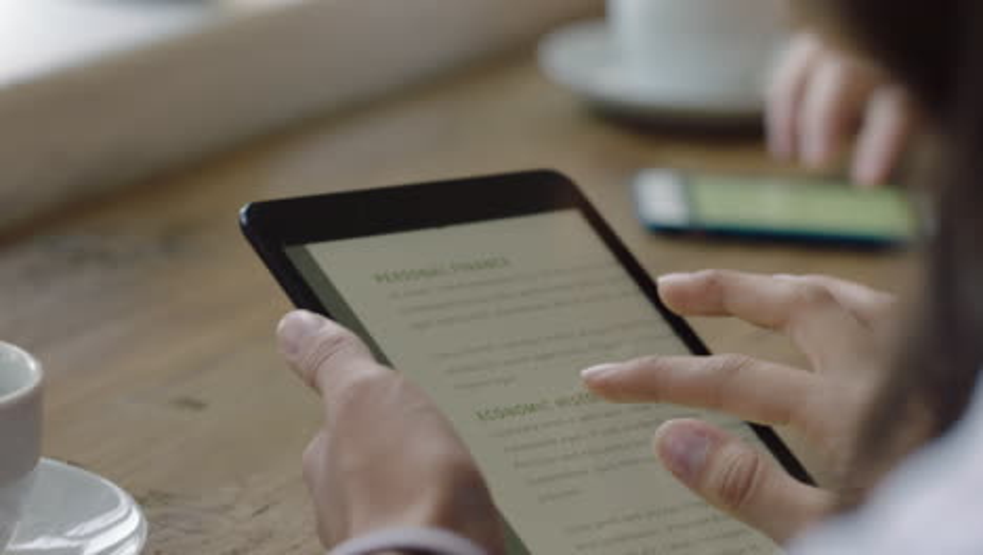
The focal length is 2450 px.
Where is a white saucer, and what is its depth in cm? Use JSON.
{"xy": [637, 93], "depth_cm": 128.9}
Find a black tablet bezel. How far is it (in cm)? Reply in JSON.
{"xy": [446, 213], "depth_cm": 83.0}
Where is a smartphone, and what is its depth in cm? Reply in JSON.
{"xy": [774, 209], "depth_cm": 113.9}
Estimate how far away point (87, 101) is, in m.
1.172
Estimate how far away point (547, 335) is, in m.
0.821
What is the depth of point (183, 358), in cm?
97.0
